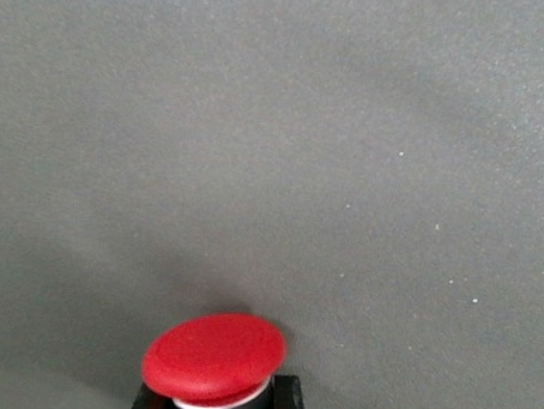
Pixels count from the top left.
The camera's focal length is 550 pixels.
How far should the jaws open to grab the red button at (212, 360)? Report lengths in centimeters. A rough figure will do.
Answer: About 4cm
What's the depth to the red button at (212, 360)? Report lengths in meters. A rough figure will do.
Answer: About 0.14m
